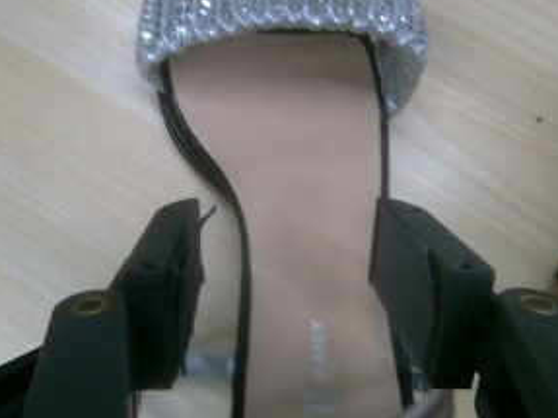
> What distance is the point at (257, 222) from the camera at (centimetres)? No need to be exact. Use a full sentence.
The point at (257, 222) appears at a camera distance of 15 centimetres.
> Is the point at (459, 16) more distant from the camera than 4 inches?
Yes.
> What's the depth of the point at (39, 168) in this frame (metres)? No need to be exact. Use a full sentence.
The depth of the point at (39, 168) is 0.17 metres.
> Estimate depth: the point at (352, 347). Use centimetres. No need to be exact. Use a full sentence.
The depth of the point at (352, 347) is 14 centimetres.
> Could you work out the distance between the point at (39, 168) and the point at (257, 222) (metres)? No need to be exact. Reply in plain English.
Straight-line distance, the point at (39, 168) to the point at (257, 222): 0.10 metres.
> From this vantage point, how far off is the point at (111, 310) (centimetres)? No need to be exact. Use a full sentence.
From the viewpoint of this photo, the point at (111, 310) is 6 centimetres away.
